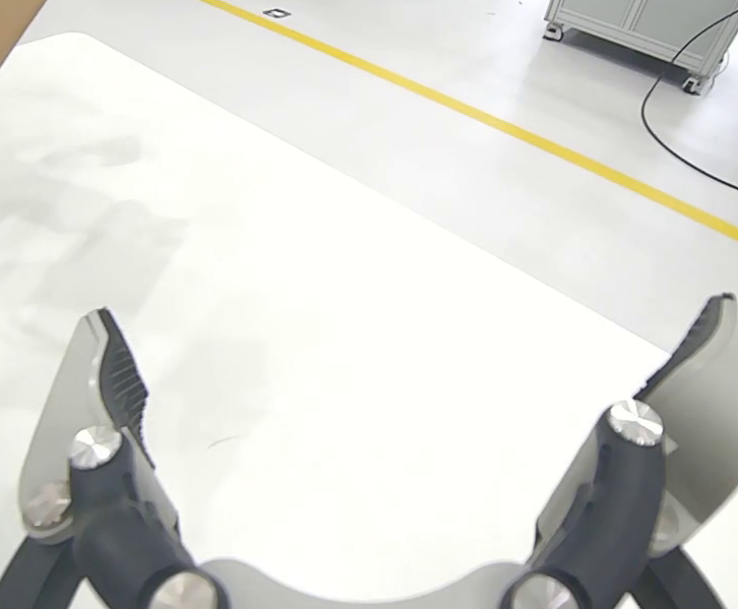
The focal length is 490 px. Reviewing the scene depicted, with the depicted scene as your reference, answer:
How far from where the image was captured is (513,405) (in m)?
0.371

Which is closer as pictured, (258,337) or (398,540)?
(398,540)

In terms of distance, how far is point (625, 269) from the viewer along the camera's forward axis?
1.430 metres

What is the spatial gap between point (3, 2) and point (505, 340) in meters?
0.389

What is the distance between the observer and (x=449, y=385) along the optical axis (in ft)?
1.236

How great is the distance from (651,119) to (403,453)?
8.004 ft

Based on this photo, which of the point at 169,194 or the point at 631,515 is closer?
the point at 631,515

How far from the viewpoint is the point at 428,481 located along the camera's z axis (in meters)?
0.328

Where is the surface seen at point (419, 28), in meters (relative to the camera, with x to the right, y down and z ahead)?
(0.249, -1.480, 2.501)

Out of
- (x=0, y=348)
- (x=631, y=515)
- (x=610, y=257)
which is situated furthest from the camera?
(x=610, y=257)

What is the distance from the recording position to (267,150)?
1.794 ft

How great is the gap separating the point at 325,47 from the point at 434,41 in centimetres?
60.1

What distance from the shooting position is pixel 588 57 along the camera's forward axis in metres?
2.572

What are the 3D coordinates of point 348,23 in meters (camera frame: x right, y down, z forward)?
(-0.130, -1.463, 2.436)

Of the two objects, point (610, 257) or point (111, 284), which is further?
point (610, 257)

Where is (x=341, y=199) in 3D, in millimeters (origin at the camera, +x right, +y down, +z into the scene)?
(-34, -109, 505)

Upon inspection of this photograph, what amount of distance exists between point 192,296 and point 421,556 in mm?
263

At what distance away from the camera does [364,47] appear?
2.262 meters

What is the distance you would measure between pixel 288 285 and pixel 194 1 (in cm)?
264.3

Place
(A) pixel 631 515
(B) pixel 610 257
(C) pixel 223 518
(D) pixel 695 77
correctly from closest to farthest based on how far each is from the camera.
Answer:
(A) pixel 631 515, (C) pixel 223 518, (B) pixel 610 257, (D) pixel 695 77

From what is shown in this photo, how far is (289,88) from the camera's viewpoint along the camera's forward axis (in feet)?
6.244

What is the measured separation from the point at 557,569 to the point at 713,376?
0.128ft

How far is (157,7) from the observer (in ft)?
7.514
